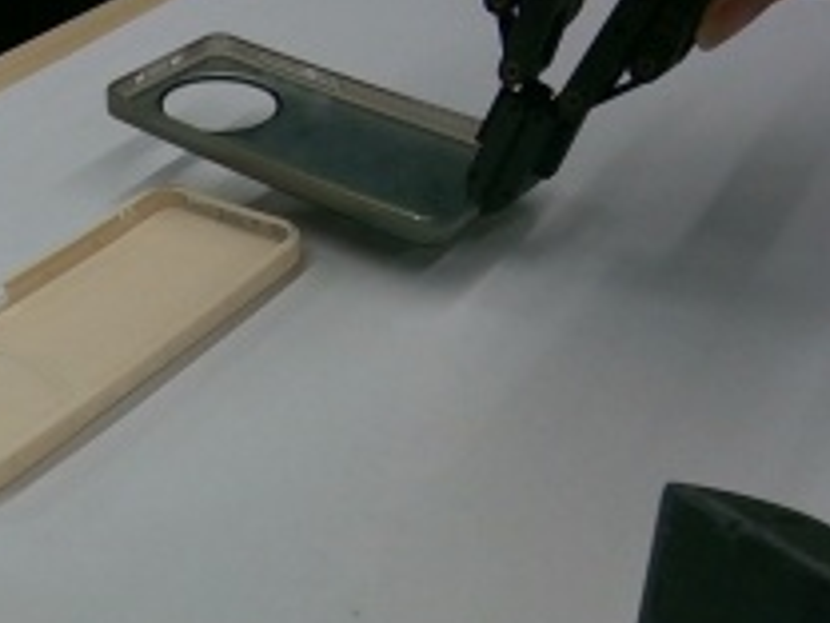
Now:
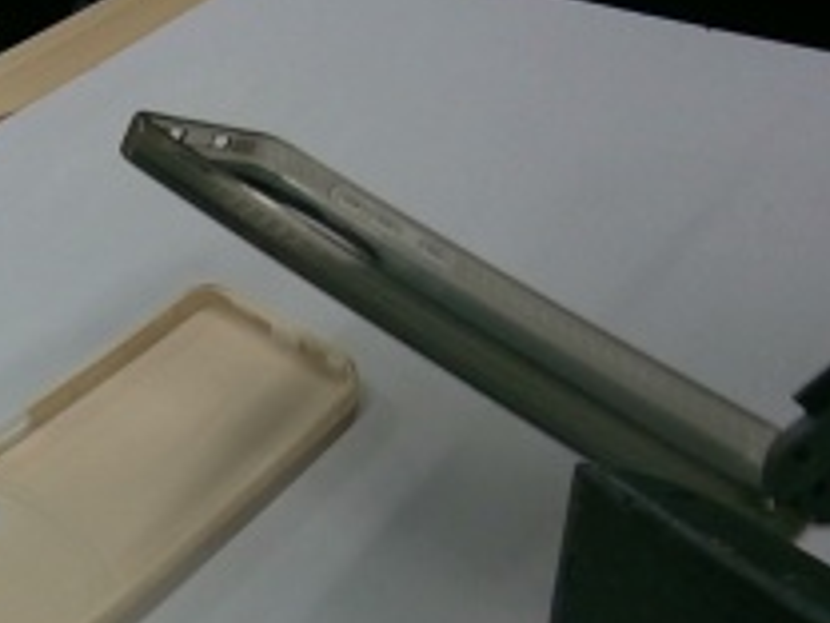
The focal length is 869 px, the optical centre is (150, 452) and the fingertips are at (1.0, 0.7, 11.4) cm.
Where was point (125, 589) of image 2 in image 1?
[92, 398]
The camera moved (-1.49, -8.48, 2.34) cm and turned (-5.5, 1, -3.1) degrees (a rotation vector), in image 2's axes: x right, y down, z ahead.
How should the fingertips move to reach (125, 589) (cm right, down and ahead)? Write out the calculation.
In image 1: (92, 398)
Lens distortion: small
With the camera's turn undone = (92, 398) rotated by (5.5, -1, 3.1) degrees = (81, 310)
Parallax in y = 310 - 589 = -279 px
Pixels from centre = 310 - 452 = -142 px
Depth = (focal length × move down - pixels from centre × move ahead) / parallax = (869 × (-8.48) - (-142) × 2.34) / (-279) = (-7369.12 - (-332.28)) / (-279) = -7036.84 / (-279) = 25.2 cm
Right of the camera = (x - centre x) × depth / focal length = (125 - 150) × 25.2 / 869 = -0.7 cm
Down from the camera = (y - centre y) × depth / focal length = (589 - 452) × 25.2 / 869 = 4.0 cm
From the fingertips = (right, down, depth) - fingertips = (-0.7, 4.0, 25.2) - (1.0, 0.7, 11.4) = (-1.7, 3.3, 13.8) cm
Would closing now pinch that exact spot? no
